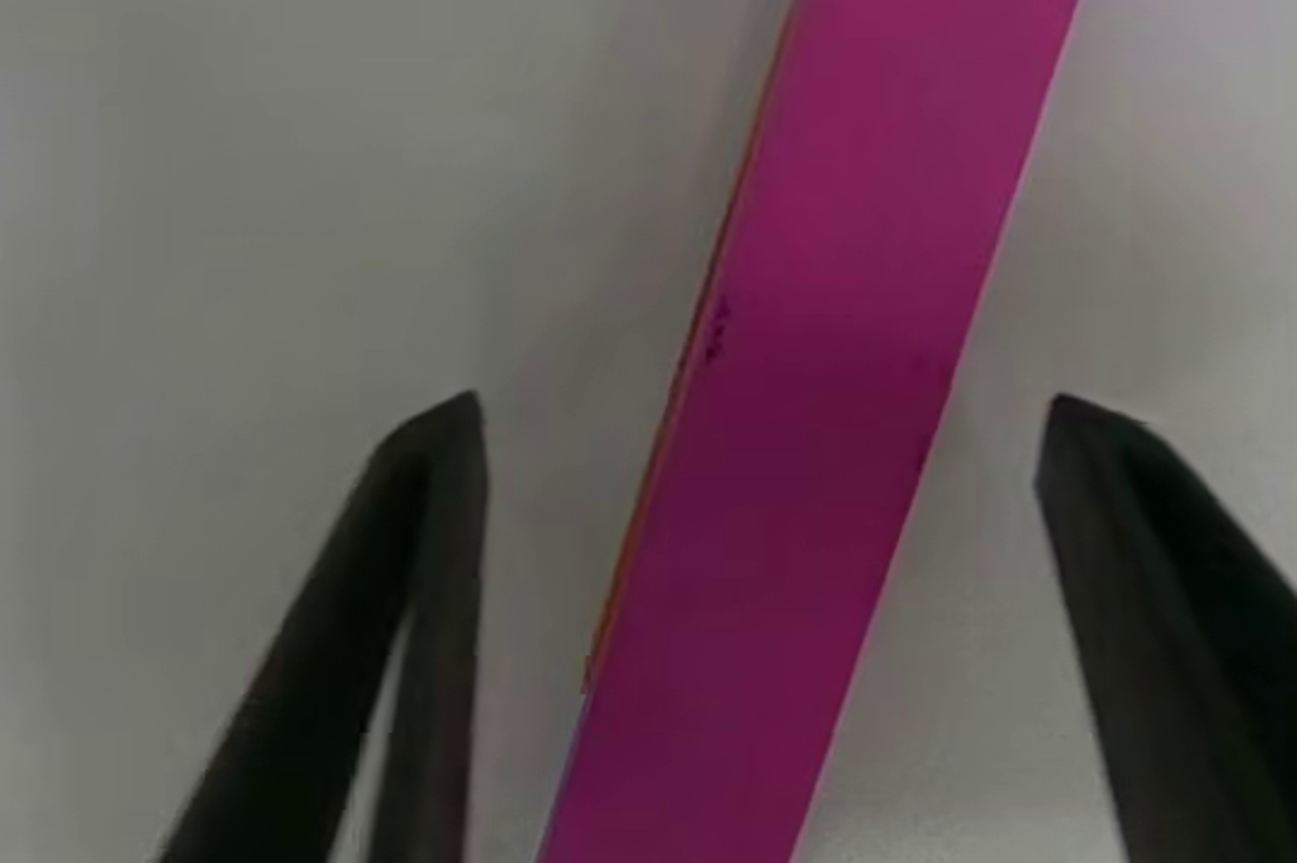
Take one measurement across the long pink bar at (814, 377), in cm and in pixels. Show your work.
Physical span: about 1.9 cm
Opposite edges: (696, 339), (939, 418)
Span in the image = sqrt((939 - 696)^2 + (418 - 339)^2) = 256 px
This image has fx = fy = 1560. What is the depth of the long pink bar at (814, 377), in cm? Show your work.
Depth = focal length * physical span / span in the image = 1560 * 1.9 / 256 = 11.6 cm
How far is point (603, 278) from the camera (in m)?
0.130
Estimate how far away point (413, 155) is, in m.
0.127
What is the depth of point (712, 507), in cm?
11.8
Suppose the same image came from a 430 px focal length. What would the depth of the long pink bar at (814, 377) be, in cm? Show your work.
Depth = focal length * physical span / span in the image = 430 * 1.9 / 256 = 3.2 cm
